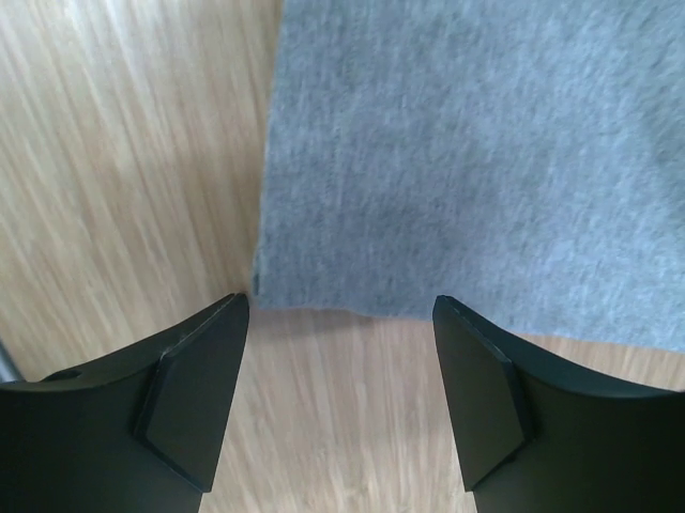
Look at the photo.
If the gripper moves 70 millimeters in the direction it points, is it still short of the cloth at (482, 152), or not?
Answer:
no
For alignment with the cloth at (482, 152), would you move the gripper left or right?
Answer:
right
